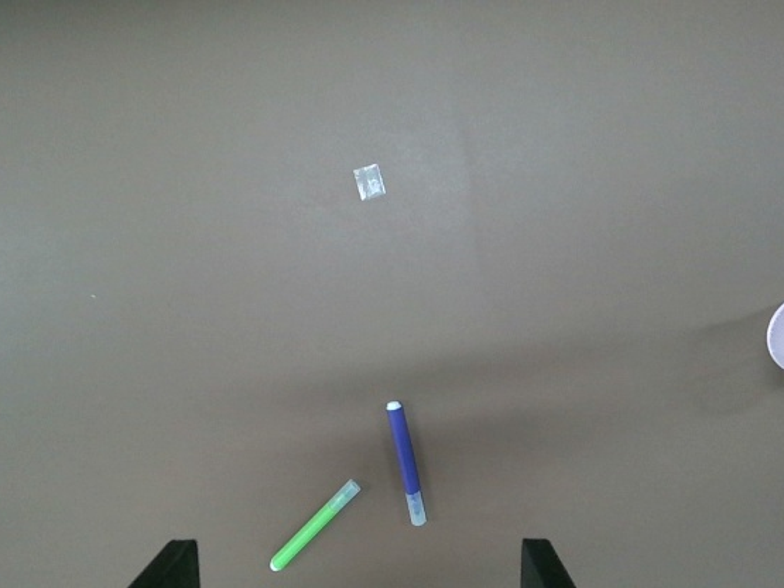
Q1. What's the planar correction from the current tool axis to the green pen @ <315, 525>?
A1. Move the gripper 0.074 m left and 0.161 m down.

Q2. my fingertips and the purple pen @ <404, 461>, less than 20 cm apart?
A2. No.

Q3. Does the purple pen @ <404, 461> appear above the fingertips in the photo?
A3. Yes.

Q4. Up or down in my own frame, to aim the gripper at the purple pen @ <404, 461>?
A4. Shift down.

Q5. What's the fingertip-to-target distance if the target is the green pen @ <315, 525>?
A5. About 0.433 m straight-line.

